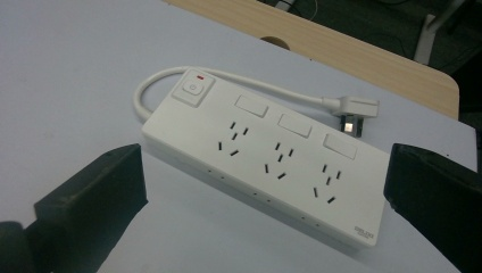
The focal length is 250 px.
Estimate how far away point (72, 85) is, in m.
0.259
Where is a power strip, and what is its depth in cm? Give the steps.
Location: (300, 166)
Edges: (163, 100), (383, 206)
Size in the image = sqrt((383 - 163)^2 + (206 - 100)^2) = 244 px
Actual size ≈ 21.0 cm
Distance = focal length * actual size / size in the image = 250 * 21.0 / 244 = 21.5 cm
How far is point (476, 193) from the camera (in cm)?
6.2
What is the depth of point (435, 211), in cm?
7.2
